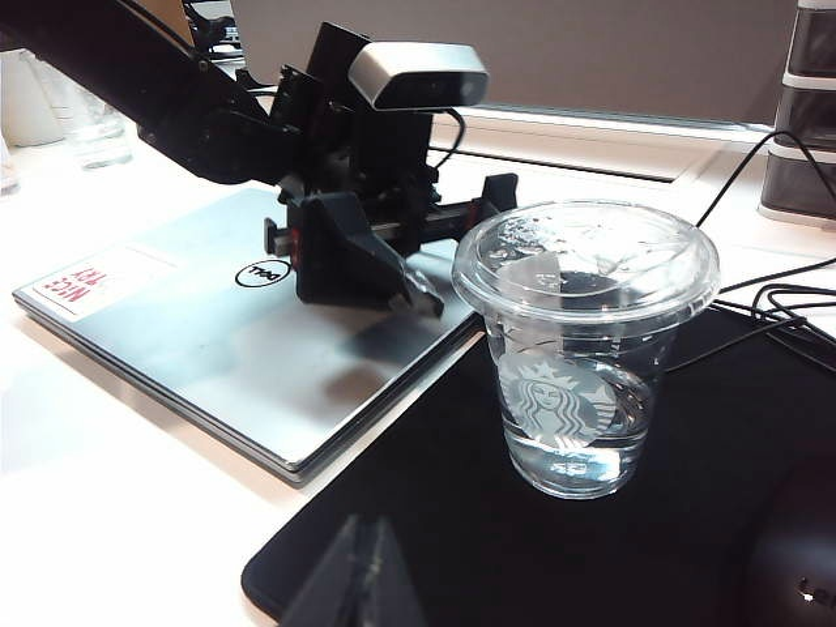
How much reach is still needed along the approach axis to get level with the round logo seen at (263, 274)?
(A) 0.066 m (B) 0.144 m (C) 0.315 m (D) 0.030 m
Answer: (C)
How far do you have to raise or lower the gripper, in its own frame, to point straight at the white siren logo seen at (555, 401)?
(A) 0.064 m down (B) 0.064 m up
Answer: (A)
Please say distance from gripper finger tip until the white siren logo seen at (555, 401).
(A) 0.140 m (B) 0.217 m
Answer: (A)
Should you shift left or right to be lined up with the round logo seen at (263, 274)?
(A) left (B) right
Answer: (A)
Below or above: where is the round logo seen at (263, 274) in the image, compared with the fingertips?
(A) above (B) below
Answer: (A)
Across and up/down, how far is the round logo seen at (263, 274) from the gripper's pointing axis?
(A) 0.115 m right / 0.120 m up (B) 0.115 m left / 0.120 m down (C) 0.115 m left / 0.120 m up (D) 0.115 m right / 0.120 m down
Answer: (B)
